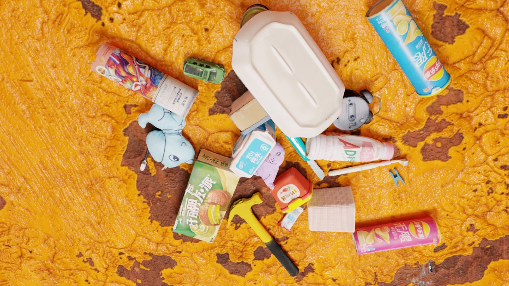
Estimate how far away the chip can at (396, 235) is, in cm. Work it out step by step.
Opposite edges: (353, 241), (438, 228)
True size parallel to the image plane ~ 22.4 cm
Apparent size = sqrt((438 - 353)**2 + (241 - 228)**2) = 86 px
Focal length ~ 360 px
Depth = focal length * true size / apparent size = 360 * 22.4 / 86 = 93.8 cm
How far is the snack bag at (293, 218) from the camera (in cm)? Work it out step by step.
Opposite edges: (303, 205), (286, 229)
True size parallel to the image plane ~ 7.8 cm
Apparent size = sqrt((303 - 286)**2 + (229 - 205)**2) = 29 px
Depth = focal length * true size / apparent size = 360 * 7.8 / 29 = 96.8 cm
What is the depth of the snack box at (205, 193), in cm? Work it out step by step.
Opposite edges: (221, 155), (194, 238)
True size parallel to the image plane ~ 22.1 cm
Apparent size = sqrt((221 - 194)**2 + (238 - 155)**2) = 87 px
Depth = focal length * true size / apparent size = 360 * 22.1 / 87 = 91.4 cm
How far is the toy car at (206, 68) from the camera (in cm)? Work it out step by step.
Opposite edges: (183, 64), (224, 76)
True size parallel to the image plane ~ 9.1 cm
Apparent size = sqrt((224 - 183)**2 + (76 - 64)**2) = 43 px
Depth = focal length * true size / apparent size = 360 * 9.1 / 43 = 76.2 cm
